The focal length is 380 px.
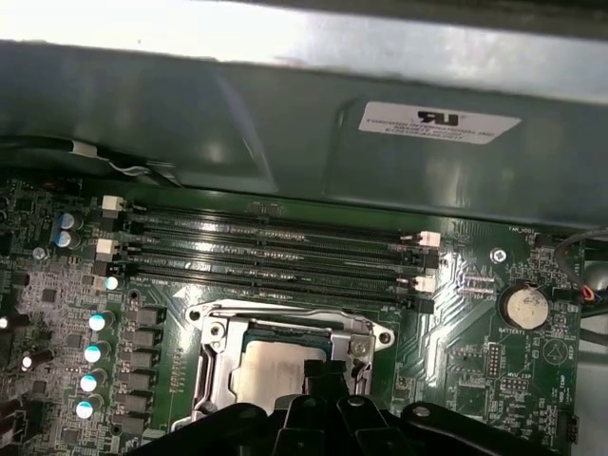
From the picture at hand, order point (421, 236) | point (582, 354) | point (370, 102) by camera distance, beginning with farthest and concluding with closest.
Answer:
point (582, 354), point (421, 236), point (370, 102)

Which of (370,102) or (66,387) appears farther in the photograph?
(66,387)

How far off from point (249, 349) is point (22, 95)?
13.0 cm

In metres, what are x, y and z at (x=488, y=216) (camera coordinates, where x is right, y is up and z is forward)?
(0.090, 0.008, 0.180)

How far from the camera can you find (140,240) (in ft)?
0.60

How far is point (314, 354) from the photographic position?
17.6cm

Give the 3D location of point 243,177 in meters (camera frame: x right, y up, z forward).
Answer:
(-0.027, 0.026, 0.175)

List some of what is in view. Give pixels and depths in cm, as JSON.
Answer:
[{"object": "case wall", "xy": [286, 124], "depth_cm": 9.0}, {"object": "silver cpu cover", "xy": [286, 318], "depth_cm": 18.3}, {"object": "coin battery", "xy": [524, 304], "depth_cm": 17.9}]

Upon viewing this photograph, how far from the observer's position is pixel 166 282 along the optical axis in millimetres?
187

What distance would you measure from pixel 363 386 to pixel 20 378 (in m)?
0.17

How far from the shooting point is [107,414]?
183 mm

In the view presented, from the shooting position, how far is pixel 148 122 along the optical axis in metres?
0.11

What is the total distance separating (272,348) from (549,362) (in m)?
0.14

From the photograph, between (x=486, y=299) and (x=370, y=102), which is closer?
(x=370, y=102)

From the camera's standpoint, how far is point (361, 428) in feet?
0.33

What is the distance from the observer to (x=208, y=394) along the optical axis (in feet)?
0.59

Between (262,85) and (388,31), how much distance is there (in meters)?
0.03

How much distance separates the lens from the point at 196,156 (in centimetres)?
14.4
